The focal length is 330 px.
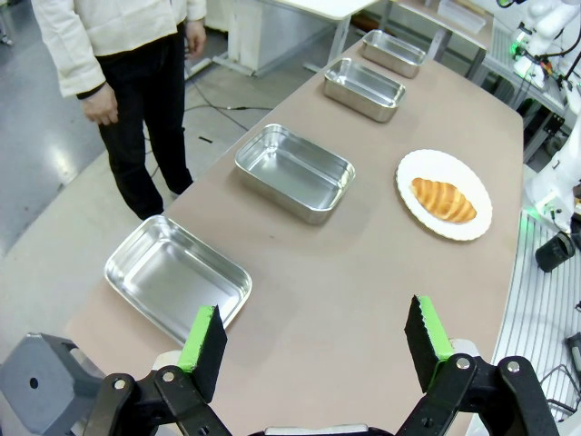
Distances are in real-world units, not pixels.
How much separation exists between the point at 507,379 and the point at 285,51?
258.6 centimetres

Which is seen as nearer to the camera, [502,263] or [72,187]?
[502,263]

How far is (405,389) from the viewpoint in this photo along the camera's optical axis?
0.42m

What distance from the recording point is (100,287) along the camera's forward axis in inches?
16.87

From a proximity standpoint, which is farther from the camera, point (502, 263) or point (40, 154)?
point (40, 154)

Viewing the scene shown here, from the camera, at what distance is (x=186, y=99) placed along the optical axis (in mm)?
1989

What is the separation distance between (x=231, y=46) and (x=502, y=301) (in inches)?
89.64

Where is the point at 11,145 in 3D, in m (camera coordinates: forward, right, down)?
(1.611, -1.893, -0.523)

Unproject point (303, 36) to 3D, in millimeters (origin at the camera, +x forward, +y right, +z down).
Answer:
(2346, 105, -1485)

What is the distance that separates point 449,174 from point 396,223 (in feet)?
0.67

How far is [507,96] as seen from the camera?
1848mm

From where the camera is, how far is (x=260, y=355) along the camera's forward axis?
42.1 centimetres

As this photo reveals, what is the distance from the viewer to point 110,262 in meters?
0.40

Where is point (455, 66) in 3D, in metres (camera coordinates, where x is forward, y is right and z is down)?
(2.622, 1.568, -1.485)

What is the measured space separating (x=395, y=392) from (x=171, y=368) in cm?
41.9

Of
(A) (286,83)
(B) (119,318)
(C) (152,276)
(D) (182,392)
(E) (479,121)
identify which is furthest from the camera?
(A) (286,83)

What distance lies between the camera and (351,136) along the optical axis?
26.55 inches

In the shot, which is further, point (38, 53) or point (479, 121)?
point (38, 53)

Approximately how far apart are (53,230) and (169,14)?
1.30 meters

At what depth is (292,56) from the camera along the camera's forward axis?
2.40 metres

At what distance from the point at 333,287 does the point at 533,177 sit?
942 mm

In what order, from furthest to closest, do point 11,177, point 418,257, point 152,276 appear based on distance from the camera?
point 11,177 > point 418,257 > point 152,276

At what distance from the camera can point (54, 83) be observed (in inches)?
77.51
